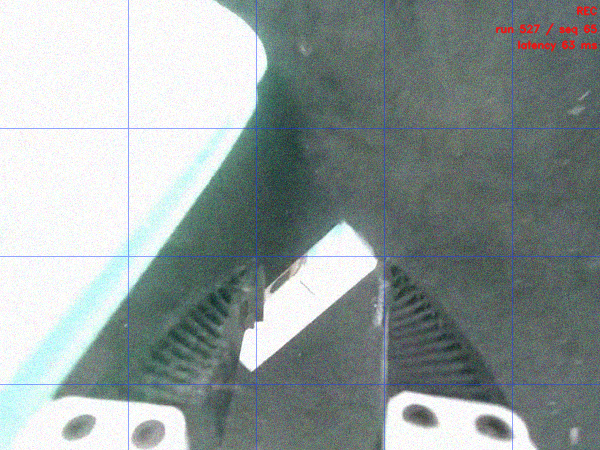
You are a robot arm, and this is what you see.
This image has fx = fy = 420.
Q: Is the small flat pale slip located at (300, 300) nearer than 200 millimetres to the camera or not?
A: Yes
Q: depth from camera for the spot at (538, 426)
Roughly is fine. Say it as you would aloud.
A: One hundred sixty-seven millimetres
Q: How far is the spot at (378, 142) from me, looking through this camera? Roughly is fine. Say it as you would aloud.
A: One hundred forty-five millimetres
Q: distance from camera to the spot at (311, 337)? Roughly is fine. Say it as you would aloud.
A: One hundred sixty-six millimetres
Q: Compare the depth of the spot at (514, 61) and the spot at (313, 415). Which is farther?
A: The spot at (313, 415)
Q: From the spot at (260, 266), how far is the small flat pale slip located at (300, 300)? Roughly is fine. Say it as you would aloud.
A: Thirty-five millimetres
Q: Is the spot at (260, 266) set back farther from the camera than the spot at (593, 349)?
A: No
